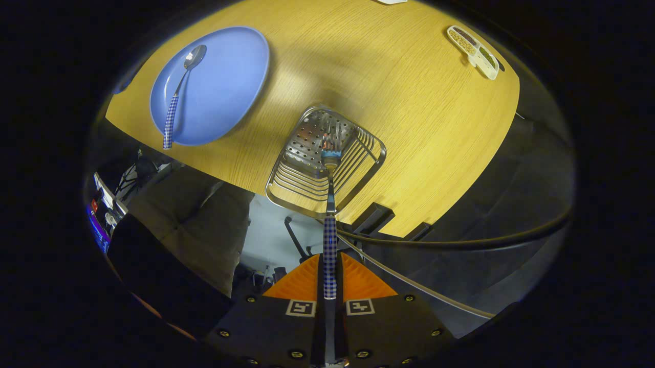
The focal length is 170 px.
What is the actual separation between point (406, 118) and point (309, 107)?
0.456 feet

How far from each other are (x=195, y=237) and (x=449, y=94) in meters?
0.582

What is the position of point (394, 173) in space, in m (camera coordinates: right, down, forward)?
(0.109, -0.034, 0.271)

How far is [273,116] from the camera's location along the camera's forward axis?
0.193 meters

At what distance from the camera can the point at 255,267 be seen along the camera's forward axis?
4.676ft

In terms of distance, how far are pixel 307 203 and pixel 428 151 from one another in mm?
240

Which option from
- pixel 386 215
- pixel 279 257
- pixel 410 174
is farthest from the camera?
pixel 279 257

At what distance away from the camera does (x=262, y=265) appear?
1.386 meters

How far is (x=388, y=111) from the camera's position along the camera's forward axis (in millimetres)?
201

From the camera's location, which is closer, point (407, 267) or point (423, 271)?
point (423, 271)

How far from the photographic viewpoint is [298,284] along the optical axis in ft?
0.288

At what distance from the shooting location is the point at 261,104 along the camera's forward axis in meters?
0.178

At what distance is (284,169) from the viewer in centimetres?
25.0

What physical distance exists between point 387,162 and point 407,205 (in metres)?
0.135

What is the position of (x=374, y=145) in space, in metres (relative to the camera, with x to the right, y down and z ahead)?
(0.063, -0.075, 0.230)

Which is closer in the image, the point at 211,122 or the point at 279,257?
the point at 211,122

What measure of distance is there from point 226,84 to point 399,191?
350mm

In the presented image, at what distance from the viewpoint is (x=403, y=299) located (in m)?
0.061

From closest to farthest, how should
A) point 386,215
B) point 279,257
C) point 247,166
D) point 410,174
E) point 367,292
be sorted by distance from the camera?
point 367,292 → point 247,166 → point 410,174 → point 386,215 → point 279,257

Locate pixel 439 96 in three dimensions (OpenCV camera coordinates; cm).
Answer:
(17.0, -17.0, 18.0)

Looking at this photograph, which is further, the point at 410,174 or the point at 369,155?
the point at 410,174

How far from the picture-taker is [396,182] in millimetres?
284

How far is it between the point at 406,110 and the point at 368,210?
8.43 inches
